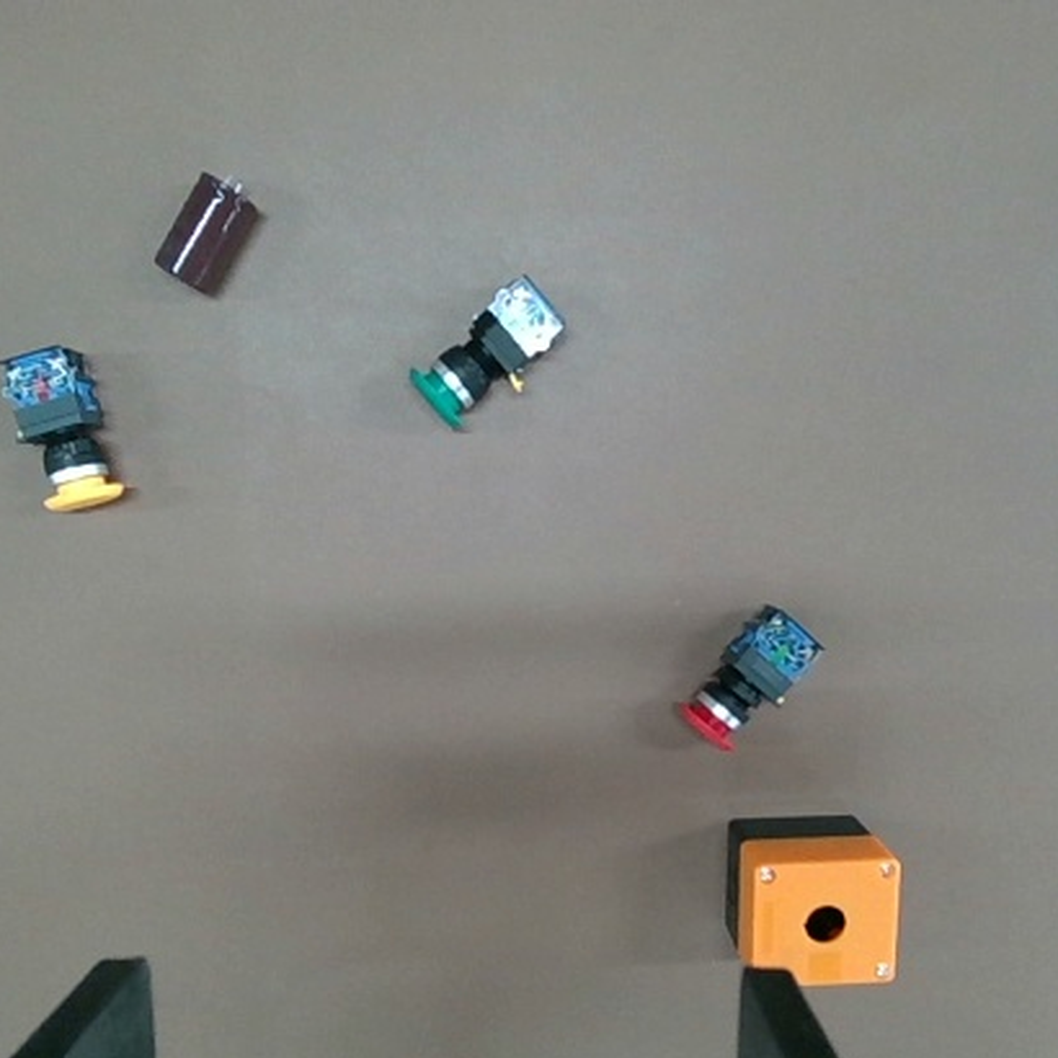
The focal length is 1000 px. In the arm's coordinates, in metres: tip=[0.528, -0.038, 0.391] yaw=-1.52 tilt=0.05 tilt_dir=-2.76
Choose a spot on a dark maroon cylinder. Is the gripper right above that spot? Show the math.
Dark maroon cylinder: pixel (218, 218)
Going straight down, the gripper lands at: (482, 618)
Offset right in the image ≈ -0.127 m
Offset up in the image ≈ 0.206 m
Image right, in the arm's axes = (cos(yaw), sin(yaw)) = (cos(-1.52), sin(-1.52)) = (0.051, -0.999)
Image up, in the arm's axes = (-sin(yaw), cos(yaw)) = (0.999, 0.051)
Move = offset right × image right + offset up × image up = -0.127 × (0.051, -0.999) + 0.206 × (0.999, 0.051) = (0.199, 0.137) m
Goal = tip + move = (0.528, -0.038) + (0.199, 0.137) = (0.727, 0.099) m
Length of the move = √(0.199² + 0.137²) = 0.242 m
Lined up (within 0.02 m)? 0.242 ≥ 0.02, so no
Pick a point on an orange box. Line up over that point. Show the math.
Orange box: pixel (814, 888)
Going straight down, the gripper lands at: (482, 618)
Offset right in the image ≈ 0.172 m
Offset up in the image ≈ -0.137 m
Image right, in the arm's axes = (cos(yaw), sin(yaw)) = (cos(-1.52), sin(-1.52)) = (0.051, -0.999)
Image up, in the arm's axes = (-sin(yaw), cos(yaw)) = (0.999, 0.051)
Move = offset right × image right + offset up × image up = 0.172 × (0.051, -0.999) + (-0.137) × (0.999, 0.051) = (-0.128, -0.179) m
Goal = tip + move = (0.528, -0.038) + (-0.128, -0.179) = (0.400, -0.217) m
Length of the move = √((-0.128)² + (-0.179)²) = 0.220 m
Lined up before moving (within 0.02 m)? 0.220 ≥ 0.02, so no
